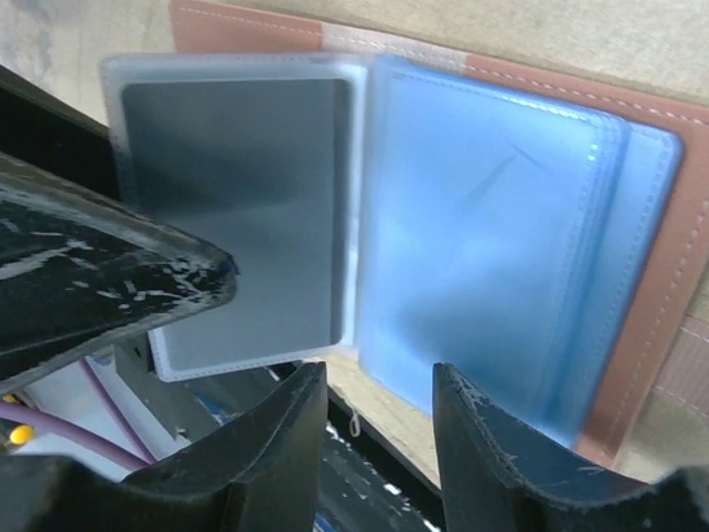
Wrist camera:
The surface at (613, 179) and the surface at (326, 122): which of them is farther from the lens? -> The surface at (326, 122)
For this photo, is the surface at (377, 385) or the silver card at pixel (225, 209) closer to the camera? -> The silver card at pixel (225, 209)
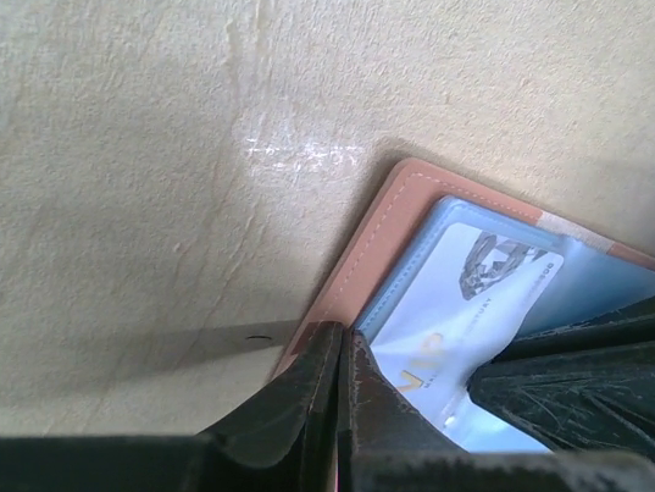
The printed pale card at pixel (455, 303) and the surface at (146, 94): which of them is farther from the lens? -> The printed pale card at pixel (455, 303)
For this photo, is the surface at (323, 211) or the surface at (70, 202) closer to the camera? -> The surface at (70, 202)
